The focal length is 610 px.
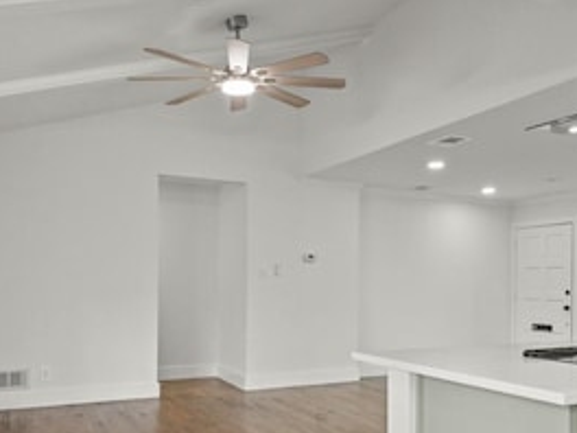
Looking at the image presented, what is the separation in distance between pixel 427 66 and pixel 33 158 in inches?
141

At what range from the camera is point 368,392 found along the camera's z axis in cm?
622

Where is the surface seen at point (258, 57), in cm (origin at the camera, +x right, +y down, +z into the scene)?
(-23, -124, 511)

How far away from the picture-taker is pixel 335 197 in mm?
7025

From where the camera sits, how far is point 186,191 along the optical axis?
23.7ft

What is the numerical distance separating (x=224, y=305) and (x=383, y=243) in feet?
7.04

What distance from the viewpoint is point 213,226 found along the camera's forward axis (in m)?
7.34

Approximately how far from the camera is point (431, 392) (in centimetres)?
203

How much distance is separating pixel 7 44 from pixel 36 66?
0.47m

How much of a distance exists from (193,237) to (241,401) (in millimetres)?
2256

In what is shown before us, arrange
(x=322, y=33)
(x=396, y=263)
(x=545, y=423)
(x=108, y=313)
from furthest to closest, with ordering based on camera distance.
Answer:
(x=396, y=263) > (x=108, y=313) > (x=322, y=33) > (x=545, y=423)

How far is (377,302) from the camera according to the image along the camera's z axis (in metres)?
7.55

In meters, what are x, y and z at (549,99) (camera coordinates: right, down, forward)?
(1.53, -0.66, 3.68)

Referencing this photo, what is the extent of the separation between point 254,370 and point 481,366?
4710 millimetres

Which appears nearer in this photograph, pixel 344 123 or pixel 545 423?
pixel 545 423

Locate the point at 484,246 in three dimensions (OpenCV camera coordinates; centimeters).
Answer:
(266, 44, 831)

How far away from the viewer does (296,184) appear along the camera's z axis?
6.83m

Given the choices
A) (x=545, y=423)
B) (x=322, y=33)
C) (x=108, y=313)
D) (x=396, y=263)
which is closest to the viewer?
(x=545, y=423)

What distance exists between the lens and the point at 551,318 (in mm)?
7760

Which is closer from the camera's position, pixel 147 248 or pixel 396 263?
pixel 147 248

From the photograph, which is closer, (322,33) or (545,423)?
(545,423)

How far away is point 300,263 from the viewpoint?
6740 millimetres

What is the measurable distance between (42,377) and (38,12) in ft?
12.0
